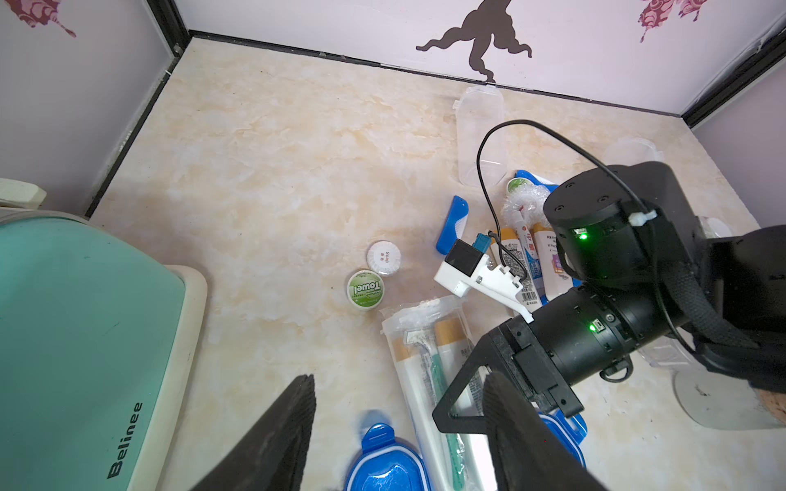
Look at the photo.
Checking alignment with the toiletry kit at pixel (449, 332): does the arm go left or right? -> right
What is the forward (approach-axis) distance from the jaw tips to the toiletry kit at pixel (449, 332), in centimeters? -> 11.6
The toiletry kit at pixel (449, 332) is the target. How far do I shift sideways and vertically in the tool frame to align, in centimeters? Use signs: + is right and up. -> (4.6, -9.1)
